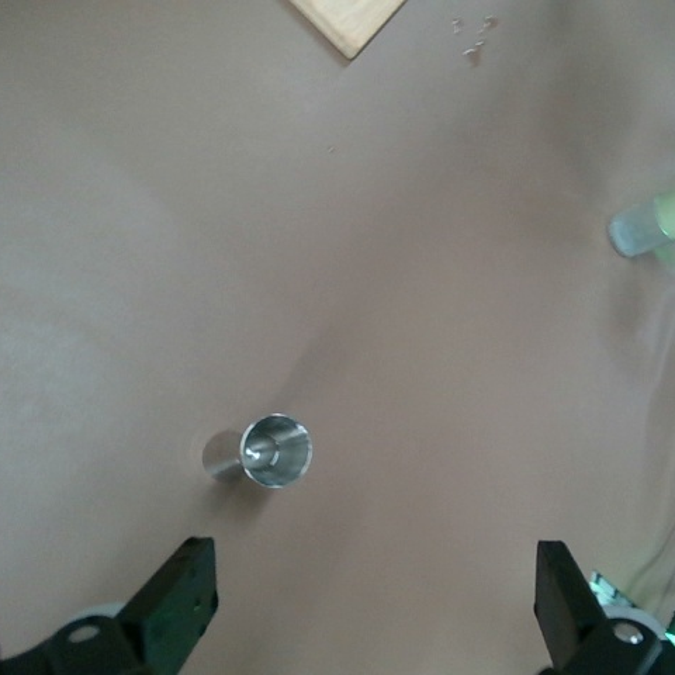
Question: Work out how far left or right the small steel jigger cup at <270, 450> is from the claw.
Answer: 8.9 cm left.

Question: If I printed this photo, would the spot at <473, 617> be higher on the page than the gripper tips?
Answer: No.

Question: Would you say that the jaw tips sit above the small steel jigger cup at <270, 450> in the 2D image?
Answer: No.

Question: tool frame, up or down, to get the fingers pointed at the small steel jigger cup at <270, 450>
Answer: Down.

